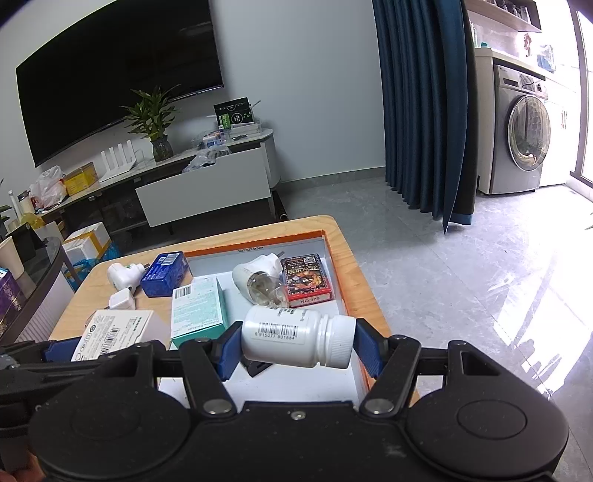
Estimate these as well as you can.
**Question:** In the wrist camera image, does the teal-and-white carton at (198, 310) need to be moved right or left to be at the white pill bottle?
**Answer:** right

**Question:** Is the white pill bottle too wide for fingers limited to a 0.01 m opening? Answer yes or no.
**Answer:** Yes.

**Question:** left or right: which way does the red card pack go to reach the teal-and-white carton at (198, 310)?
**Answer:** left

**Question:** depth relative to the camera, the teal-and-white carton at (198, 310) vs the white pill bottle: farther or closer?
**Answer:** farther

